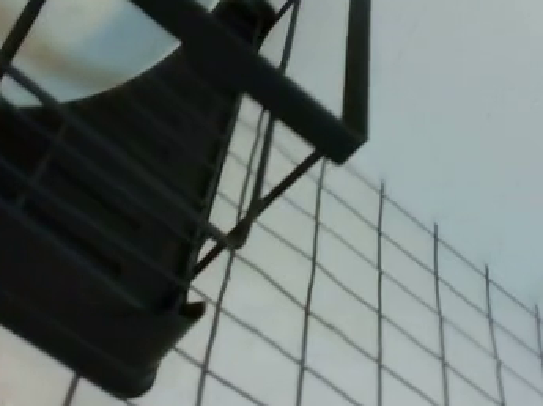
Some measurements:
From the viewpoint of this photo, point (167, 268) is 383 mm away.
A string stretched from point (487, 345) to point (153, 151) would measure 274 mm.
The distance between the lens and point (354, 222) is 580 mm.
Of point (153, 151) and point (487, 345), the one sitting further away is point (487, 345).
A string stretched from point (199, 110) to point (354, 222) would measure 142 mm.
Of the two, point (199, 110) and point (211, 397), the one nearest the camera is point (211, 397).
The scene depth at point (246, 309) is 447 mm.
